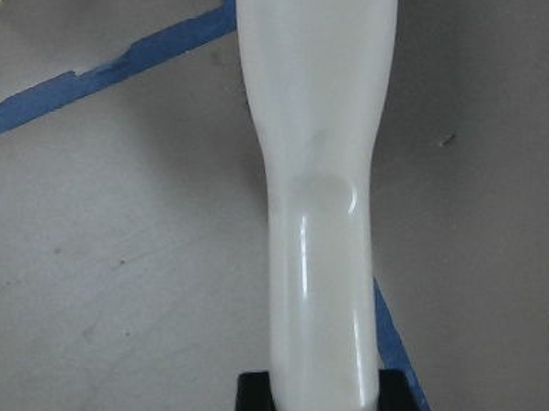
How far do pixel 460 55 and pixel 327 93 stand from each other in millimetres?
111

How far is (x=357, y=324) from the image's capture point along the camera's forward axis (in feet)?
0.483

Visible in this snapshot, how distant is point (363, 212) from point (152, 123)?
10.7 cm

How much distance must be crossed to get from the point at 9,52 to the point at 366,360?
0.517 feet

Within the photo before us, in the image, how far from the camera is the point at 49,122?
0.750 feet

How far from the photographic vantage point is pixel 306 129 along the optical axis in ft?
0.494

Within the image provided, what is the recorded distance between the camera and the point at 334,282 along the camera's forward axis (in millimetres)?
148

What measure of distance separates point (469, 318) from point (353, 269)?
0.133m

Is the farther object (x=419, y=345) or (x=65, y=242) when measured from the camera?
(x=419, y=345)

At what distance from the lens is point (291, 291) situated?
0.149m

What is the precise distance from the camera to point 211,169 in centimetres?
23.9

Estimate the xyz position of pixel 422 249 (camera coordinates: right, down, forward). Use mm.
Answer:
(56, 17, 256)

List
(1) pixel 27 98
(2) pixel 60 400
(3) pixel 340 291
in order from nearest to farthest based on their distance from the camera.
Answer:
(3) pixel 340 291
(1) pixel 27 98
(2) pixel 60 400

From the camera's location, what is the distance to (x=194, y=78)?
0.232 m

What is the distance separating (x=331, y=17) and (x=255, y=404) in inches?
3.43

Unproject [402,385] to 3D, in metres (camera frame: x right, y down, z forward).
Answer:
(0.028, 0.040, 0.150)

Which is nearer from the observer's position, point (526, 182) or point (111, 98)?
point (111, 98)

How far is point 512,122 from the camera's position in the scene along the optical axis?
0.250m

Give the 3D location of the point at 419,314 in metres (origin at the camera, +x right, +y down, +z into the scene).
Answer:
(0.056, 0.042, 0.261)

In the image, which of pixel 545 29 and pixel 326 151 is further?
pixel 545 29

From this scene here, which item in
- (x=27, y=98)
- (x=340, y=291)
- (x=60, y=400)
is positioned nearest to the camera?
(x=340, y=291)

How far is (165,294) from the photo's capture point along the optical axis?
246 mm

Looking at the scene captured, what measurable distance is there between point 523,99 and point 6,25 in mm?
187
